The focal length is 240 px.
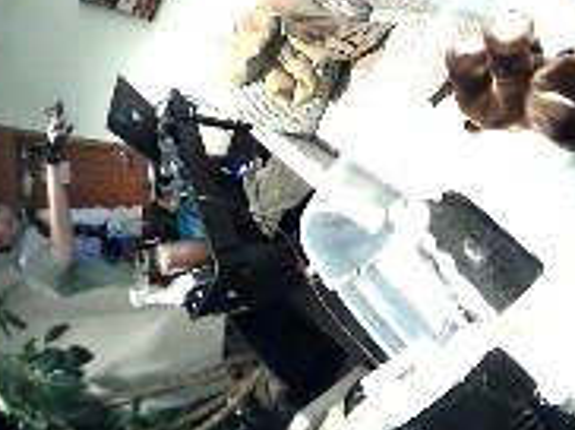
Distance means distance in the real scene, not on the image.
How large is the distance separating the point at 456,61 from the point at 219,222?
743 millimetres

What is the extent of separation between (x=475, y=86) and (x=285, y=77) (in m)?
0.654

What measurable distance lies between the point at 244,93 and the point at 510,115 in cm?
77.6

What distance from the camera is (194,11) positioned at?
58.62 inches

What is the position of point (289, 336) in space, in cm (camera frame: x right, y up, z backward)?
(-1.9, -74.1, -144.3)

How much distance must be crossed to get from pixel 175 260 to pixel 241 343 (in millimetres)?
950

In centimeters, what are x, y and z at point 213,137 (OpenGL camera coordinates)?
(-76.5, 73.0, -231.7)

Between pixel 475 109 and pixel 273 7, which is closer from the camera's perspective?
pixel 475 109

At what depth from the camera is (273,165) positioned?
4.079ft

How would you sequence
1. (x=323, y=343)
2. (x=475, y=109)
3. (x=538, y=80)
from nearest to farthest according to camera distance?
(x=538, y=80) → (x=475, y=109) → (x=323, y=343)

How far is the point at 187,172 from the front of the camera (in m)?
0.830

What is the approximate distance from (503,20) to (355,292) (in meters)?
0.308

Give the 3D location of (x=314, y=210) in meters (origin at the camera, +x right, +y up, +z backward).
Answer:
(0.029, 0.005, -0.270)

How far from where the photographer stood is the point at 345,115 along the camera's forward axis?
2.665 feet

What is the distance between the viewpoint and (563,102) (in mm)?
86

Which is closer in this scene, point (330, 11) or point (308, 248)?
point (308, 248)

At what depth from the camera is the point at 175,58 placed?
1.690m

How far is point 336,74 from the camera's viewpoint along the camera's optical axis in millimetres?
789

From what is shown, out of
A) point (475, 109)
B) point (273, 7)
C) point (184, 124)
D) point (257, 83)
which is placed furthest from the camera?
point (184, 124)

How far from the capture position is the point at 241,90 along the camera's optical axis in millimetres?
735

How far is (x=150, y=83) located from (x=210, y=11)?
0.790 m

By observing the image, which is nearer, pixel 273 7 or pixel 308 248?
pixel 308 248

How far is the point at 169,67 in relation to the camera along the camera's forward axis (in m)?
1.719
